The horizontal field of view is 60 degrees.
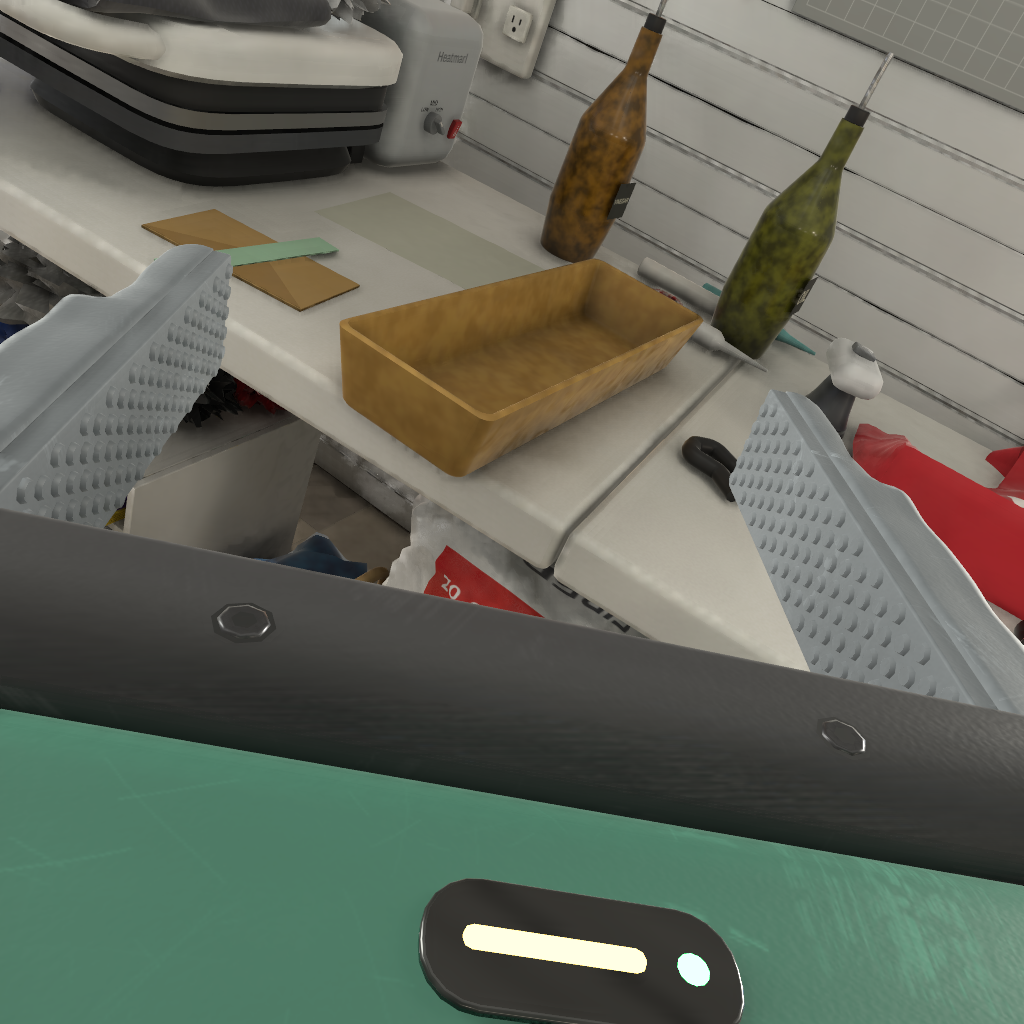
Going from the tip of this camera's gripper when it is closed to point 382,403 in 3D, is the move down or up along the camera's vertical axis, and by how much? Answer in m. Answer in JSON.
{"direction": "up", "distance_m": 0.050}

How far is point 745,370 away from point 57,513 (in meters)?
0.989

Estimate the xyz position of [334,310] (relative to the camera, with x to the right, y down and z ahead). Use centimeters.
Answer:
(-15.8, -17.9, 78.5)

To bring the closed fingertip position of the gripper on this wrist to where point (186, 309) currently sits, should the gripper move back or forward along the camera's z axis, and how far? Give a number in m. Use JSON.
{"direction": "back", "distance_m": 0.037}

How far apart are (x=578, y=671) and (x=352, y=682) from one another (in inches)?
0.75

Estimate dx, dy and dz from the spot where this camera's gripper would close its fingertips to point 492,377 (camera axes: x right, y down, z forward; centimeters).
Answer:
(-1.4, -9.0, 59.0)

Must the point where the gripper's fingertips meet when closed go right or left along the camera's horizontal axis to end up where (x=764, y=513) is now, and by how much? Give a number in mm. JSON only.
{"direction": "right", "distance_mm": 53}

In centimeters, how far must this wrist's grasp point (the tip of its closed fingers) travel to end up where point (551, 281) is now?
72.1

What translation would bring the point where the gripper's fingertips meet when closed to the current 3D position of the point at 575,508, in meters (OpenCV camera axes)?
(0.051, 0.025, 0.480)

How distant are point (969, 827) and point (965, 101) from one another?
4.060ft

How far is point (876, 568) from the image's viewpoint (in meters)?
0.131

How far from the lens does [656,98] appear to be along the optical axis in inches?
49.39

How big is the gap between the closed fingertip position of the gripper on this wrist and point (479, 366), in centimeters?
60.7

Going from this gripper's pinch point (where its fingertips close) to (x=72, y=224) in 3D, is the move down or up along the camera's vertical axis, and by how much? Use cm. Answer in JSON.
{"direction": "up", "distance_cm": 21.6}

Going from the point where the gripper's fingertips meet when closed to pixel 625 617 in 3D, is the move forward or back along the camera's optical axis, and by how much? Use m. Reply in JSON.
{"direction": "forward", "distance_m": 0.458}

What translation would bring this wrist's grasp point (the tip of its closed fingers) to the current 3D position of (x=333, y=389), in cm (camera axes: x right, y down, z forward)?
(-13.6, -6.7, 50.3)

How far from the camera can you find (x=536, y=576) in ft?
2.710

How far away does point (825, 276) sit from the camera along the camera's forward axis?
1.217m

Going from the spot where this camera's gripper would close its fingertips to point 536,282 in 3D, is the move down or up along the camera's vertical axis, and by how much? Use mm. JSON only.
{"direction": "up", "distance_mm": 192}

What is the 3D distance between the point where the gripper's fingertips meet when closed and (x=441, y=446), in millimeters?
442
